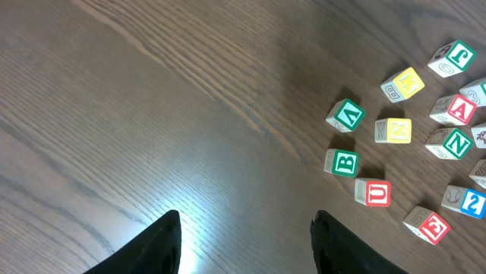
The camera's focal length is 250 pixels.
The gripper needs to line up with the yellow block at pixel (399, 136); what side-to-side move does that take?
(A) left 7.5 inches
(B) right 7.5 inches
B

Tell me how much farther the gripper must advance to line up with the yellow block at pixel (399, 136).
(A) 7.9 inches
(B) 17.1 inches
(C) 11.6 inches
(D) 5.4 inches
A

